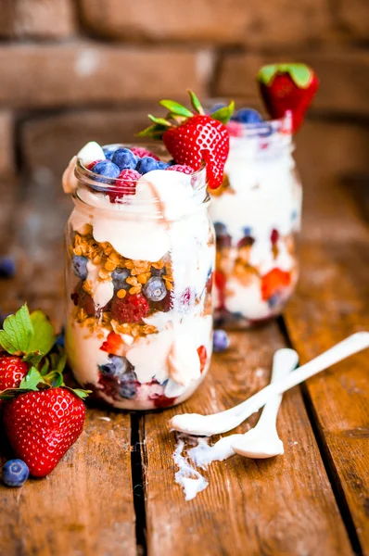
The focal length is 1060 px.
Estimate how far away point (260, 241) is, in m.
0.608
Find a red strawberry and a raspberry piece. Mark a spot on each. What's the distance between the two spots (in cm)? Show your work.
Red strawberry: at (195, 136), depth ≈ 51.9 cm
Raspberry piece: at (130, 309), depth ≈ 51.0 cm
Offset in the image plane ≈ 9.0 cm
Depth offset = 51.9 − 51.0 = 0.9 cm
Straight-line distance = √(offset in the image plane² + depth offset²) = √(9.0² + 0.9²) = 9.0 cm
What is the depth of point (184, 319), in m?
0.522
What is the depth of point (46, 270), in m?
0.707
